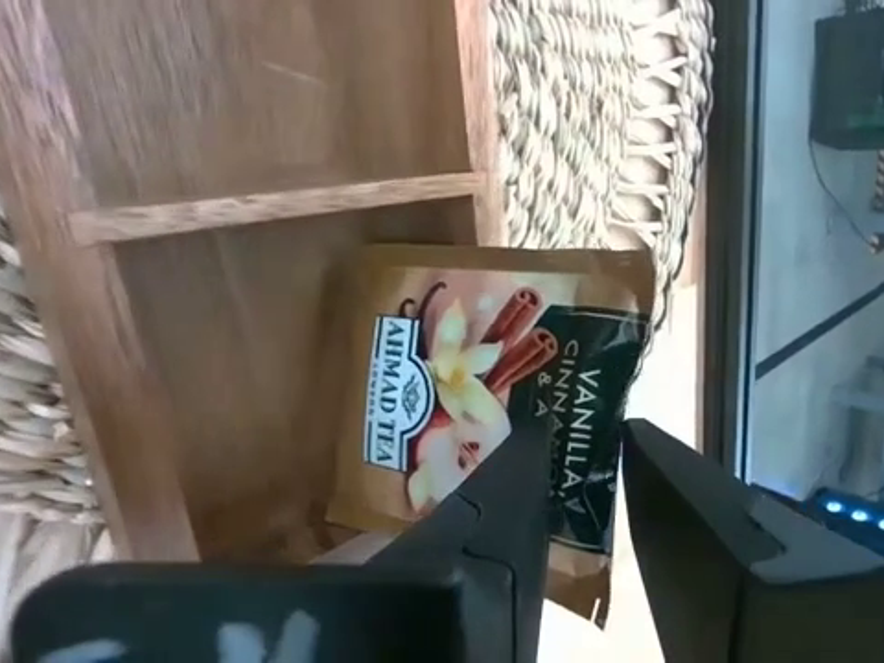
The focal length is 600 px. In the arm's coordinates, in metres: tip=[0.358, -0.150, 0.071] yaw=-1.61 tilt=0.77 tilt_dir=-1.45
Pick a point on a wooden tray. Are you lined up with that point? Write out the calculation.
Wooden tray: at (269, 127)
Where the gripper would land if lowered vertically: (585, 437)
Error right in the picture: about -0.022 m
Error up in the picture: about 0.056 m
Picture right, in the arm's axes = (cos(yaw), sin(yaw)) = (cos(-1.61), sin(-1.61)) = (-0.039, -0.999)
Picture up, in the arm's axes = (-sin(yaw), cos(yaw)) = (0.999, -0.039)
Move = error right * picture right + error up * picture up = -0.022 * (-0.039, -0.999) + 0.056 * (0.999, -0.039) = (0.057, 0.020) m
Target = tip + move = (0.358, -0.150) + (0.057, 0.020) = (0.415, -0.130) m
Distance to move = sqrt(0.057^2 + 0.020^2) = 0.060 m
Lined up (within 0.02 m)? 0.060 >= 0.02, so no
